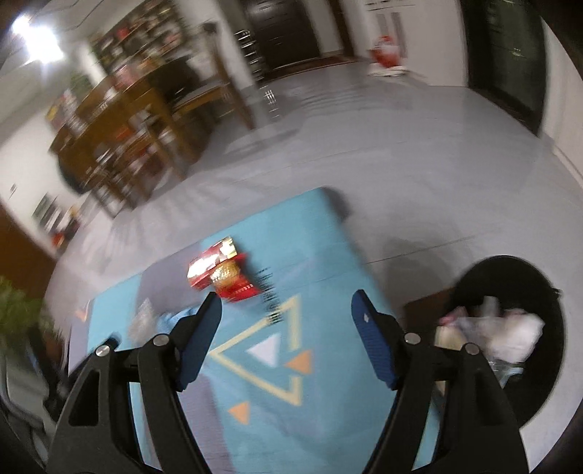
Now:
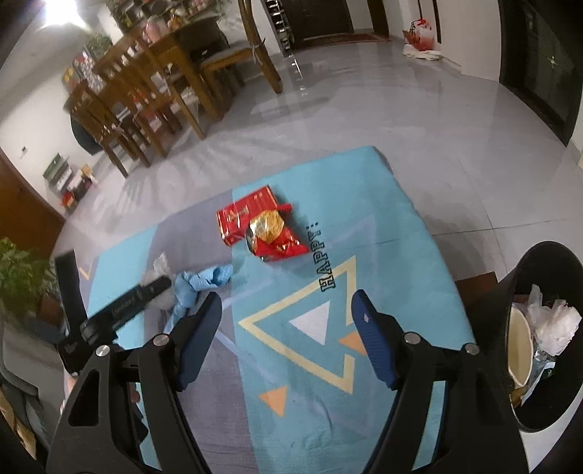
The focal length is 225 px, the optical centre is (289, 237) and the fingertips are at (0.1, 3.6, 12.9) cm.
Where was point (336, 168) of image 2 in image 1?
[285, 215]
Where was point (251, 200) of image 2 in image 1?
[215, 250]
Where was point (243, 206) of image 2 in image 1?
[209, 256]
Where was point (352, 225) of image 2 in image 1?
[297, 267]
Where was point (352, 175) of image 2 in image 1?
[298, 220]
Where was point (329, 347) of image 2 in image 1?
[279, 369]
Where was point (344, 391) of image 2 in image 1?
[293, 404]
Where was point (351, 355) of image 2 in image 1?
[296, 375]
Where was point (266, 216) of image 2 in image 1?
[224, 266]
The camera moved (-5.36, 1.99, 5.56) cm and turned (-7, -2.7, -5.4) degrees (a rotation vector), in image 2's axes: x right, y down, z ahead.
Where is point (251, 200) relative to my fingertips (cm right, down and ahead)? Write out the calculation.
Same point in image 1: (215, 250)
Lens distortion: too large to triangulate
Depth by eye ≈ 31.6 cm
Right of the camera = (x − centre x) × depth ÷ focal length = (251 − 289) × 31.6 ÷ 225 = -5.3 cm
Down from the camera = (y − centre y) × depth ÷ focal length = (200 − 237) × 31.6 ÷ 225 = -5.2 cm
From the fingertips = (right, down, depth) − fingertips = (-5.3, -5.2, 31.6) − (0.1, 3.6, 12.9) = (-5.4, -8.8, 18.7) cm
Would closing now pinch that exact spot? no
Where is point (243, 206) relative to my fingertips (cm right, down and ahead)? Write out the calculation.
Same point in image 1: (209, 256)
Lens distortion: too large to triangulate
Depth by eye ≈ 31.3 cm
Right of the camera = (x − centre x) × depth ÷ focal length = (243 − 289) × 31.3 ÷ 225 = -6.4 cm
Down from the camera = (y − centre y) × depth ÷ focal length = (206 − 237) × 31.3 ÷ 225 = -4.3 cm
From the fingertips = (right, down, depth) − fingertips = (-6.4, -4.3, 31.3) − (0.1, 3.6, 12.9) = (-6.5, -7.9, 18.4) cm
Would closing now pinch that exact spot? no
